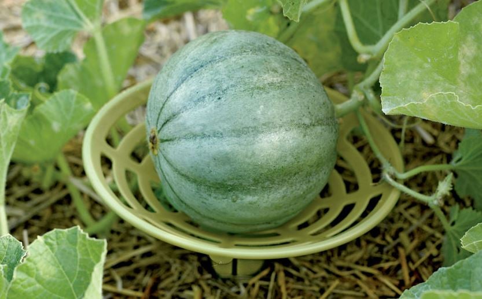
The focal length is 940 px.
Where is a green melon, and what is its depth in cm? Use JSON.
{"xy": [240, 132], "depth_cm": 61.6}
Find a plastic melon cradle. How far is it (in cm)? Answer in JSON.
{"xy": [228, 247], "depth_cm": 65.4}
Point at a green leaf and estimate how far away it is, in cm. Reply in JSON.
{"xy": [118, 61], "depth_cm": 78.9}
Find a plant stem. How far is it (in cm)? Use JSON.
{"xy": [74, 192], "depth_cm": 77.9}
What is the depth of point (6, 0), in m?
0.95
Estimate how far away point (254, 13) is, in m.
0.71
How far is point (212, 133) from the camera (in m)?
0.62
